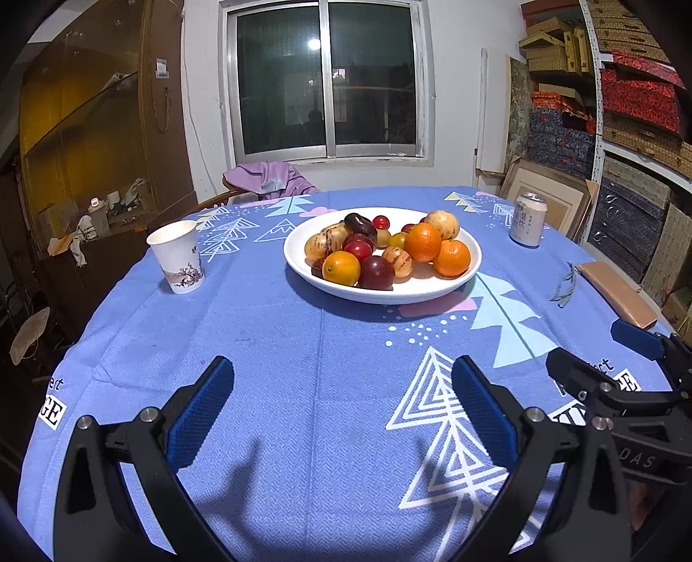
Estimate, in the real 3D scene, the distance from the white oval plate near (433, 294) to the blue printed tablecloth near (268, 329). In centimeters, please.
Roughly 16.4 cm.

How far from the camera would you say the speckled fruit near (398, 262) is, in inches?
Its depth is about 11.2 in.

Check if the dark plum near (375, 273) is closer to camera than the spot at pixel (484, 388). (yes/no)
no

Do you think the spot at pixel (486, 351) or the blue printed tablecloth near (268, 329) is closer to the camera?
The spot at pixel (486, 351), it seems.

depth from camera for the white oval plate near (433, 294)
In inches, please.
Depth: 9.5 in.

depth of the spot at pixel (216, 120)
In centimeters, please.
Depth: 111.7 cm.

